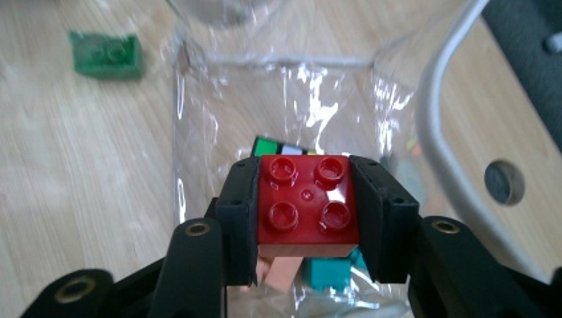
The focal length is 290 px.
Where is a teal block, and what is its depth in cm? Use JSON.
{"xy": [326, 274], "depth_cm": 22.1}
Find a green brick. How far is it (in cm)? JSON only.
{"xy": [108, 56], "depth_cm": 23.3}
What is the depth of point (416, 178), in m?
0.287
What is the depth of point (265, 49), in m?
0.283
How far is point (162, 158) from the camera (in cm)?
24.6
